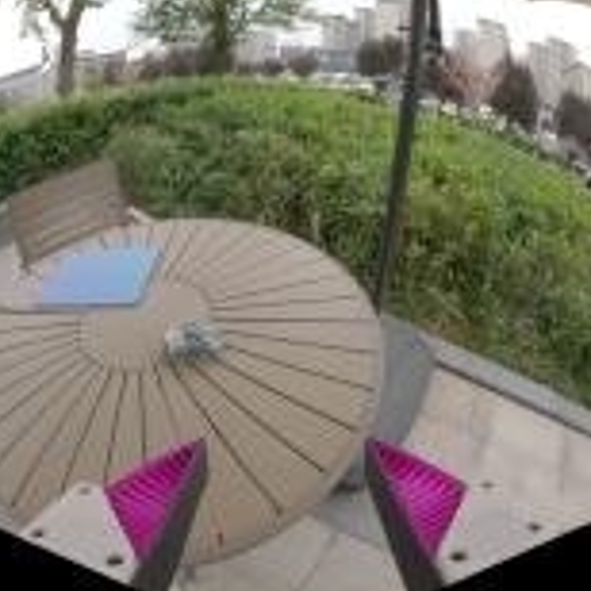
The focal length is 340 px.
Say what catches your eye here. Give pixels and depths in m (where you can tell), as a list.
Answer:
- dark parasol pole [401, 159]: 0.898 m
- blue mouse mat [101, 278]: 0.622 m
- green hedge [473, 197]
- round slatted wooden table [90, 408]: 0.386 m
- wooden chair [70, 205]: 1.048 m
- small grey mouse [197, 343]: 0.475 m

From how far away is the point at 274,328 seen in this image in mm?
550

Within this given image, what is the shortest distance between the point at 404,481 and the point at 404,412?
1286 millimetres

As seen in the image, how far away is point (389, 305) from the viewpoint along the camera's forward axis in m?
1.792

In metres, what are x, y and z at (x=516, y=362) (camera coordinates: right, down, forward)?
(1.164, 0.331, 1.462)

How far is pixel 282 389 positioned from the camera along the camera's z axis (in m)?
0.450

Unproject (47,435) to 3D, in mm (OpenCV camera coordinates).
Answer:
(-340, 186, 335)

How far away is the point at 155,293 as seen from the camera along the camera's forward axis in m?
0.601

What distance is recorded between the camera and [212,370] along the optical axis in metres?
0.471

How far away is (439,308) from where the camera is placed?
1634 millimetres

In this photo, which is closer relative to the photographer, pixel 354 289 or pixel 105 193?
pixel 354 289

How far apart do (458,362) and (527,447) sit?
585 millimetres

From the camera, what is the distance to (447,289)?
1.587m

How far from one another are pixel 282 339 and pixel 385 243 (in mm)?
687

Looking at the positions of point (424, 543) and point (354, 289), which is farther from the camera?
point (354, 289)

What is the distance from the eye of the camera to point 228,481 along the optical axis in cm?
33.7

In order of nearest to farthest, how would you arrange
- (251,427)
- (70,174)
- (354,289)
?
1. (251,427)
2. (354,289)
3. (70,174)

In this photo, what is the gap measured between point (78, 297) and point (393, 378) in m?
1.252
